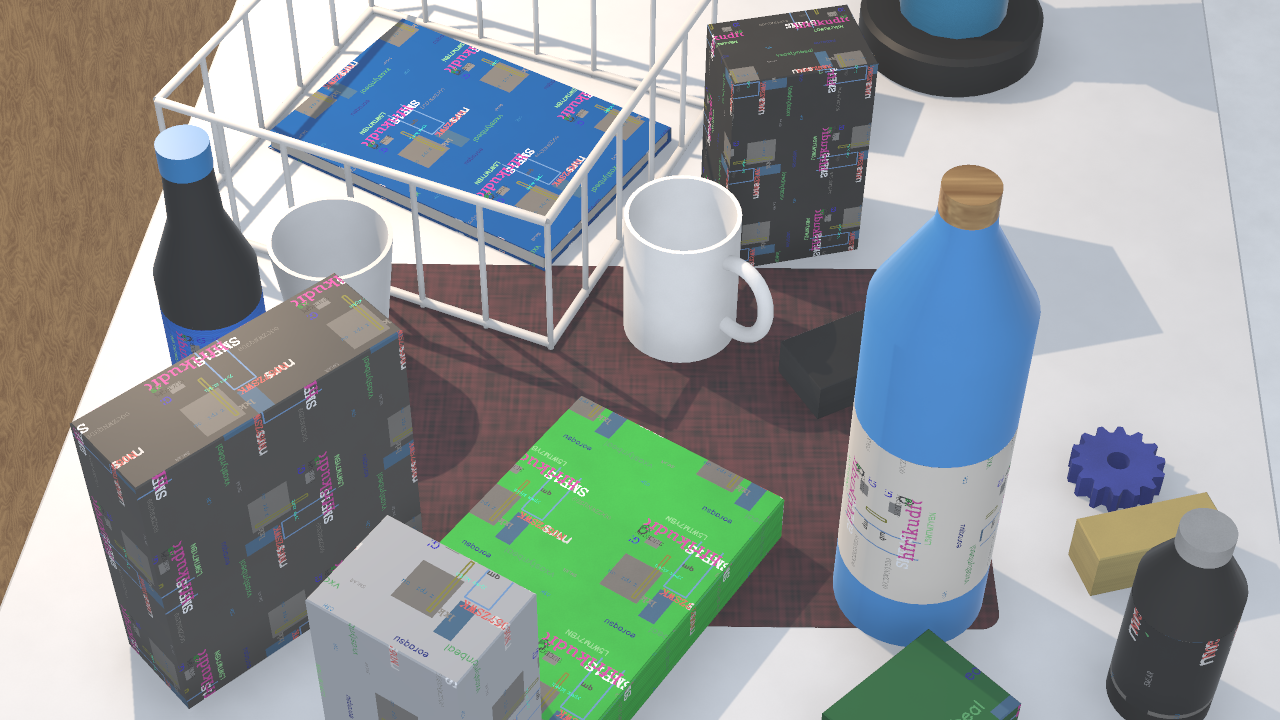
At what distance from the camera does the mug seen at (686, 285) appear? 4.3 feet
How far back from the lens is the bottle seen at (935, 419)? 3.5 feet
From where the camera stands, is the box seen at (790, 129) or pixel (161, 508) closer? pixel (161, 508)
